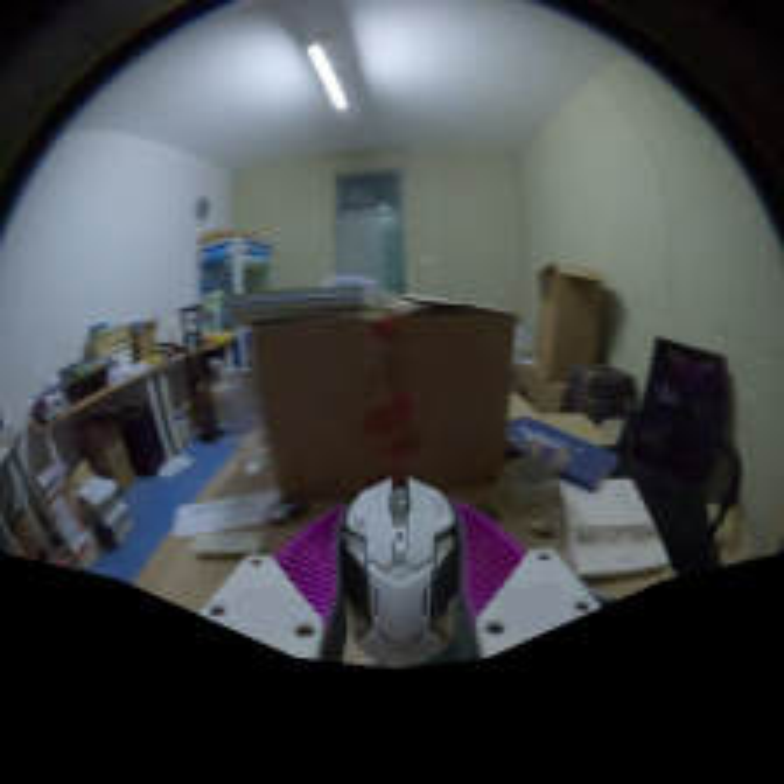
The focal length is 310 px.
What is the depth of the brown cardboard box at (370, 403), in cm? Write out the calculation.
Actual size ≈ 38.9 cm
Edge pixels: (265, 415), (505, 388)
Apparent size = √((505 - 265)² + (415 - 388)²) = 242 px
Distance = focal length · actual size / apparent size = 310 · 38.9 / 242 = 49.8 cm
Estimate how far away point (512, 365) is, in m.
0.480
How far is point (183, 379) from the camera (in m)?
2.456
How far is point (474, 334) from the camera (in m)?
0.449
